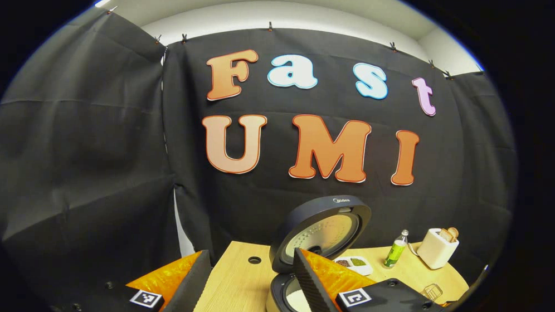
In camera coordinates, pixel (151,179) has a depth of 0.701 meters.
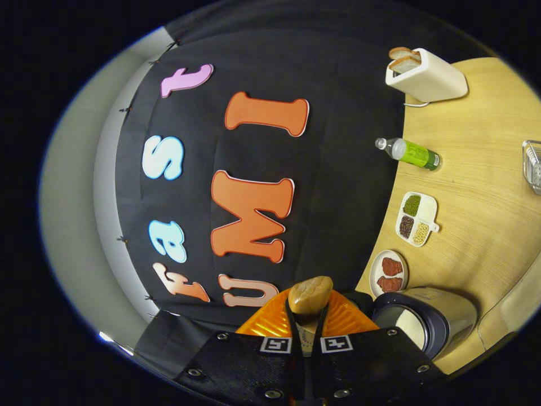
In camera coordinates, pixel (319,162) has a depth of 0.601 meters.
